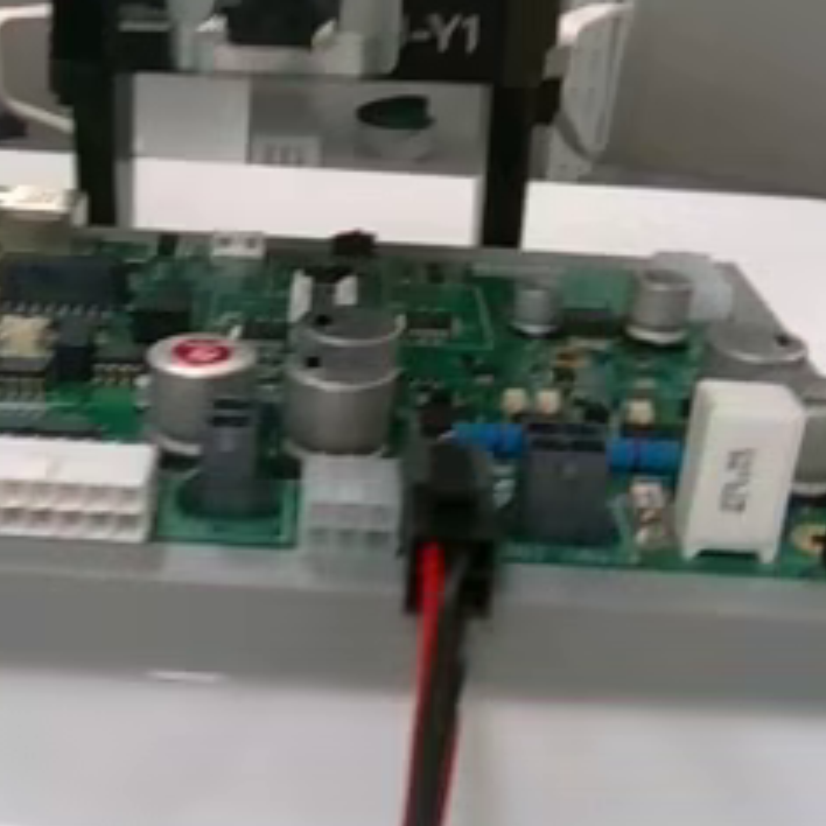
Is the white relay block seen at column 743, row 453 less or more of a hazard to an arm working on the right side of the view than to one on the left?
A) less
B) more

B

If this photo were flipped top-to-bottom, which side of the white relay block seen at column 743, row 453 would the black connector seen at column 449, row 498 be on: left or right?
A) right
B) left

B

